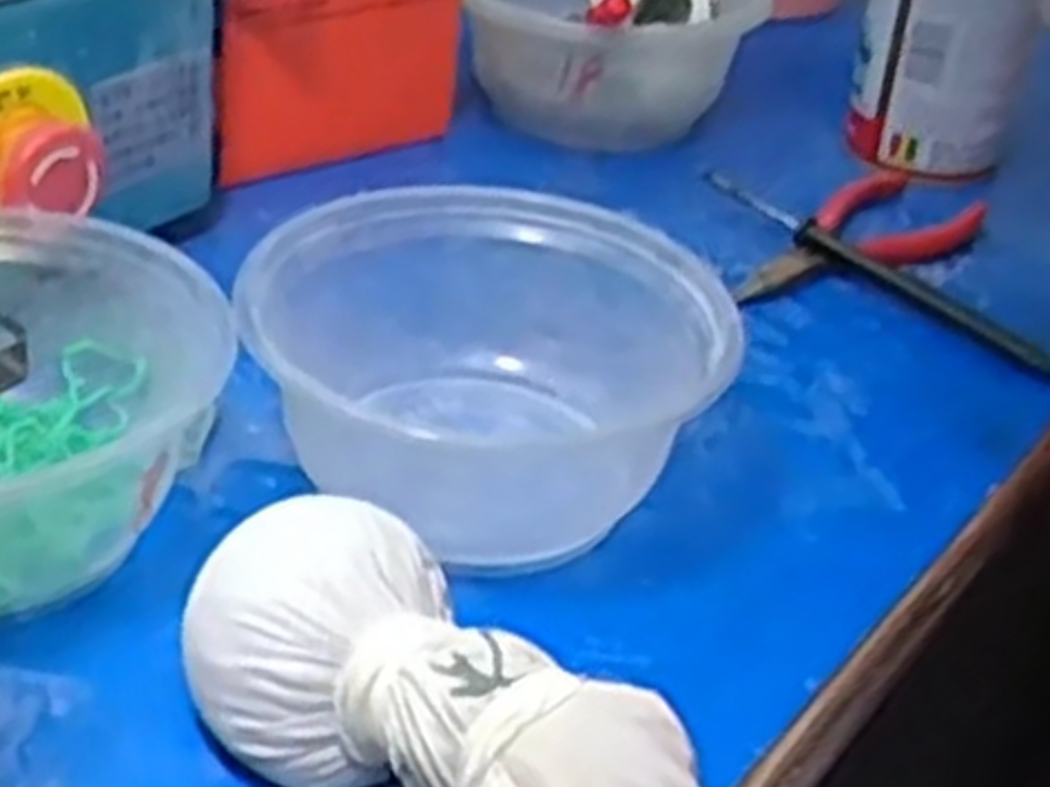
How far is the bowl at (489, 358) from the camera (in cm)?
47.1
